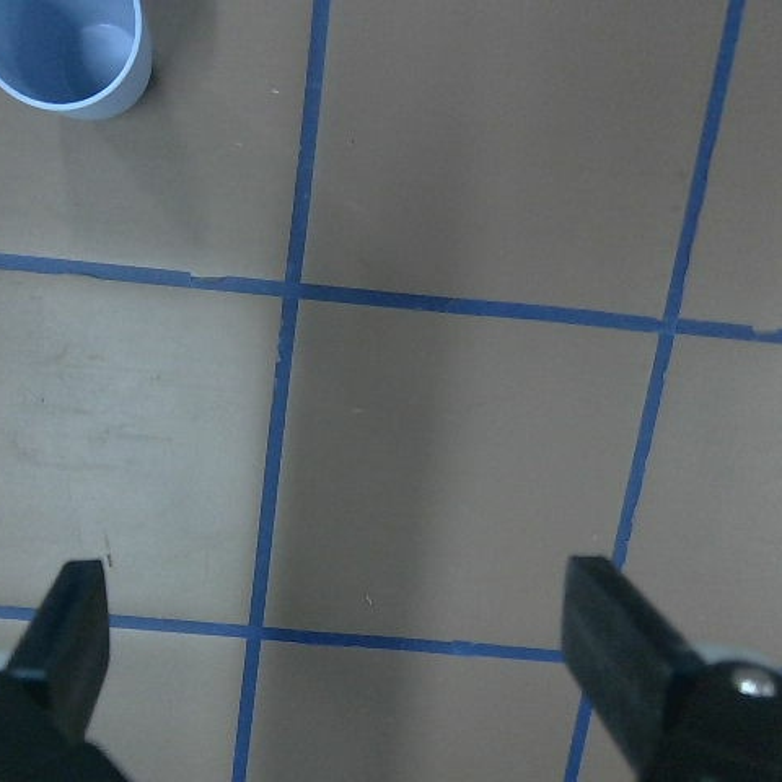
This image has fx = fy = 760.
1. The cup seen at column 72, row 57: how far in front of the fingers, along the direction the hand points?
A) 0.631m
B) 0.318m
B
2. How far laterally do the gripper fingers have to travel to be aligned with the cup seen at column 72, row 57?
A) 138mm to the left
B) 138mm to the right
A
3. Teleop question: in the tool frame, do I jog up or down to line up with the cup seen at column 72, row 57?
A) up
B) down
A
